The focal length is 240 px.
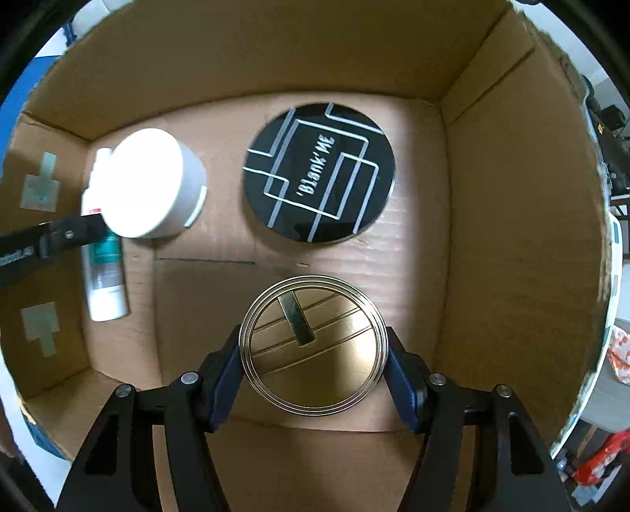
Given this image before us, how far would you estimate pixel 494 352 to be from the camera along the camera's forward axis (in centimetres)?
8.4

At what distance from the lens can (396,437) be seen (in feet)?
0.455

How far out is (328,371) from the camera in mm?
96

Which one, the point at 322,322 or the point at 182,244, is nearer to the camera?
the point at 322,322

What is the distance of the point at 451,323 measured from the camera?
12.5cm

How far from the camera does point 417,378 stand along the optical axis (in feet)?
0.250

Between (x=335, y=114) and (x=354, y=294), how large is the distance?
3.34 inches

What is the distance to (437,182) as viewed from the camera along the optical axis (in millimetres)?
125

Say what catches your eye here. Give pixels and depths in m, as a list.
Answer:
- round gold tin (313, 345): 0.098 m

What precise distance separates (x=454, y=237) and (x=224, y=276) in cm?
13.9

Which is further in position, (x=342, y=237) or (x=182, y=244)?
(x=182, y=244)

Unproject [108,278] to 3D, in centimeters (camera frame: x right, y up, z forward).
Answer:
(-14.1, -0.9, 12.0)

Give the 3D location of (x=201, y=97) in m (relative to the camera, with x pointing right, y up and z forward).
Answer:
(-0.077, 0.113, 0.120)

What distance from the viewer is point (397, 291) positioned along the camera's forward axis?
0.132m

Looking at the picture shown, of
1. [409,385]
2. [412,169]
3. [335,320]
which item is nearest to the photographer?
[409,385]

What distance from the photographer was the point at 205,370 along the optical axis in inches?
3.13

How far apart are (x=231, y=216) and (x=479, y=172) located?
140mm
